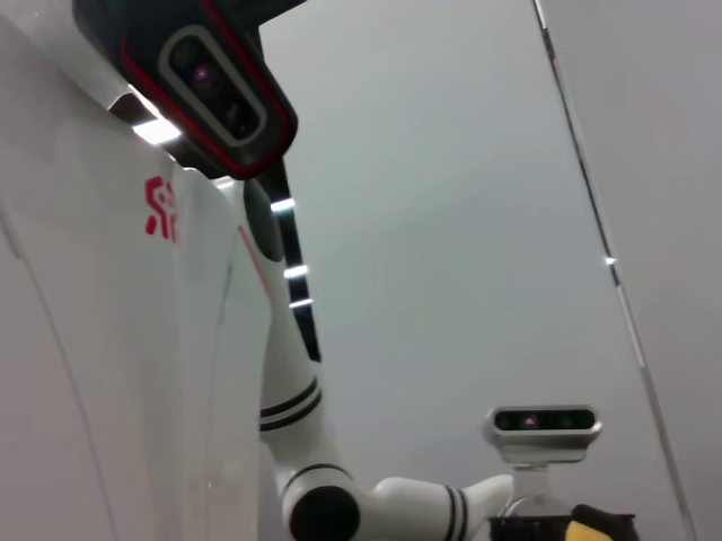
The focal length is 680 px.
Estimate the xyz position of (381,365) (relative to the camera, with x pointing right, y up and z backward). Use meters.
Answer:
(0.017, -0.119, -0.865)

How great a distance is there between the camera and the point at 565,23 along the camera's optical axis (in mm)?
849

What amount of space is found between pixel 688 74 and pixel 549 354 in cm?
36.6

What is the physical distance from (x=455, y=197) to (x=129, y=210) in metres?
0.636

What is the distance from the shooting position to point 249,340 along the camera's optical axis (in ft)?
1.286

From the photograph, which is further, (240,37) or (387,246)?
(387,246)

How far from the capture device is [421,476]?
0.824 meters

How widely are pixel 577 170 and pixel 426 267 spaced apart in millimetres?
216

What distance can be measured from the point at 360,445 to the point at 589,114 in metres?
0.495

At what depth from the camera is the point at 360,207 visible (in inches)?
35.77

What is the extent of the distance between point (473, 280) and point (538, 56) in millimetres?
290

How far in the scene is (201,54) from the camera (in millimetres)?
283

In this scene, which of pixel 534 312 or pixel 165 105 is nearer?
pixel 165 105

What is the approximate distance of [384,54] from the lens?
0.921 meters

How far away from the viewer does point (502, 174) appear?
0.855 m

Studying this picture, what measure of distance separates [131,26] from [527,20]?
706 millimetres

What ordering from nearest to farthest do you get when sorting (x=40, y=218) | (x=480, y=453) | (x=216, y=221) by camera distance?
(x=40, y=218), (x=216, y=221), (x=480, y=453)

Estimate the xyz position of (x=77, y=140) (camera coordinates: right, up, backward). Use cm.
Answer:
(-10.6, 4.8, -25.1)

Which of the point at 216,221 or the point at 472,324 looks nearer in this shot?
the point at 216,221

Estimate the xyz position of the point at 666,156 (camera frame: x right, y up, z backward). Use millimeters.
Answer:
(346, 136, -803)

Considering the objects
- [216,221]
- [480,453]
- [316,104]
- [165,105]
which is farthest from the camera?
[316,104]

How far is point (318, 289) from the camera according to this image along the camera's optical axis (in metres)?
0.913

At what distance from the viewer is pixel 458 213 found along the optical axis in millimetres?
865
